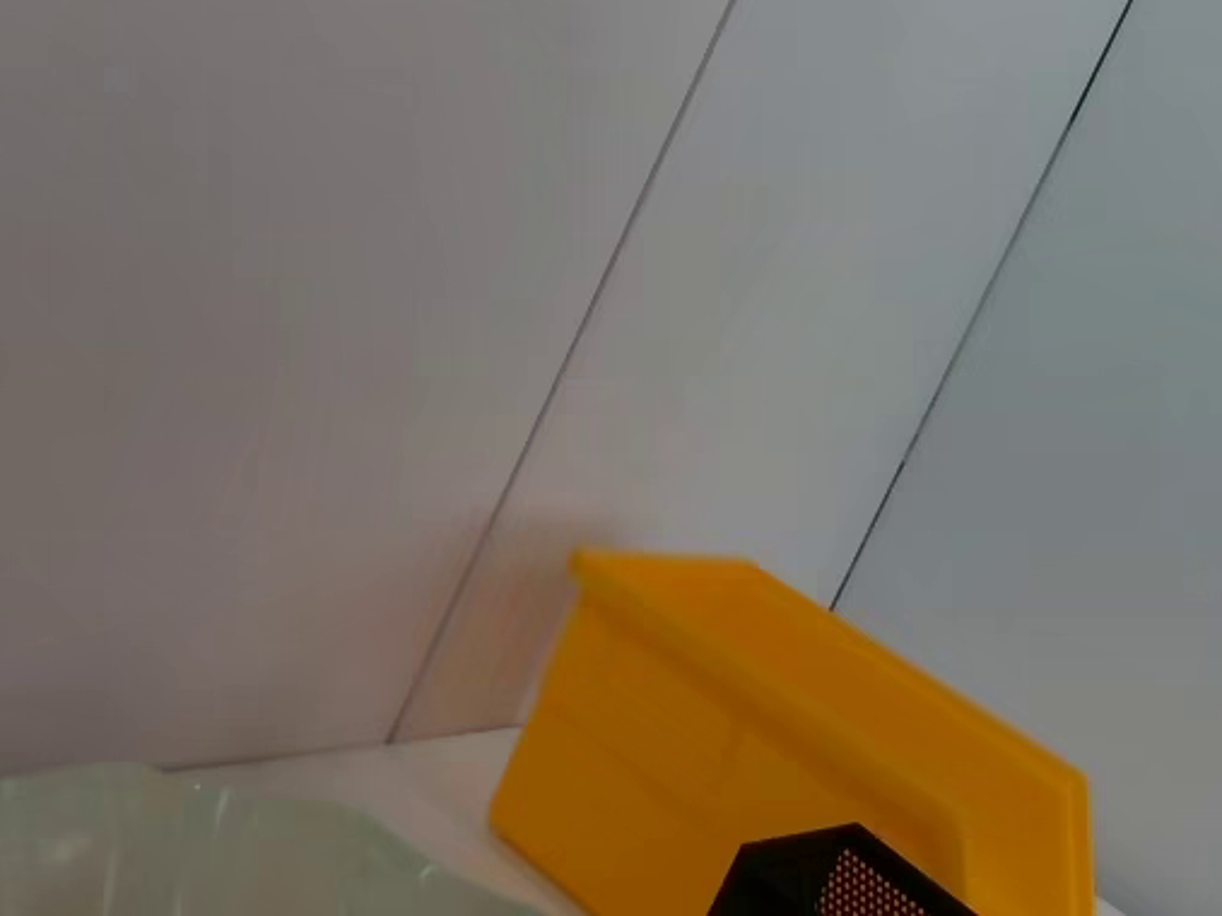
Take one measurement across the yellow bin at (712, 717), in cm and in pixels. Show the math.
True size ≈ 20.3 cm
Opposite edges: (524, 734), (1020, 734)
Apparent size = 1020 - 524 = 496 px
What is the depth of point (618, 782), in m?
0.558
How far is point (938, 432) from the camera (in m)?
0.948
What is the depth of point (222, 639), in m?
0.521
